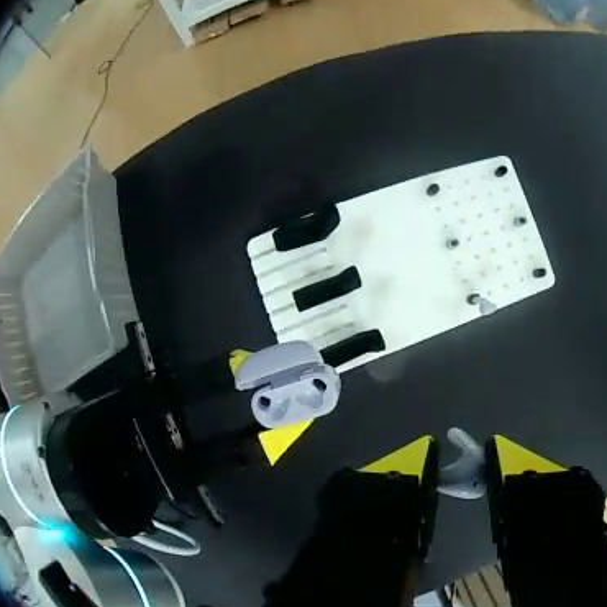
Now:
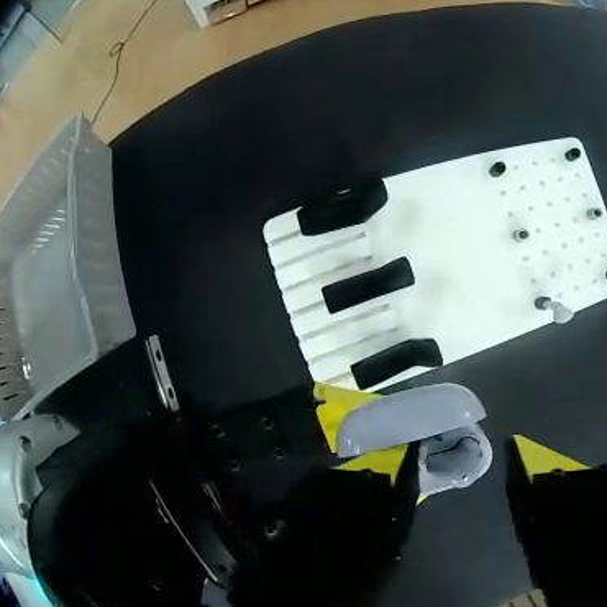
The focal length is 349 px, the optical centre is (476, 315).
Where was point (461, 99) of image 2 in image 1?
[405, 130]
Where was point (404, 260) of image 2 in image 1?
[353, 267]
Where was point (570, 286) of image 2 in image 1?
[499, 284]
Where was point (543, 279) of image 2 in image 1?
[474, 279]
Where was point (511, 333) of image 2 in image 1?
[447, 325]
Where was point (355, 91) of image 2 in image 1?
[317, 127]
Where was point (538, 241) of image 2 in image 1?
[470, 248]
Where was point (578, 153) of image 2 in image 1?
[505, 170]
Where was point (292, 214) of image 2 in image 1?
[269, 234]
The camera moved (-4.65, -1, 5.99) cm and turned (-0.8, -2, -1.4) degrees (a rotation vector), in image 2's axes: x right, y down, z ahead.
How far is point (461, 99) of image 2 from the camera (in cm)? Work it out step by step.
In image 1: (405, 130)
Lens distortion: too large to triangulate
Depth: about 27.2 cm
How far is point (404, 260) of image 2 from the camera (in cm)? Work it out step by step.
In image 1: (353, 267)
Lens distortion: too large to triangulate
Depth: about 22.8 cm
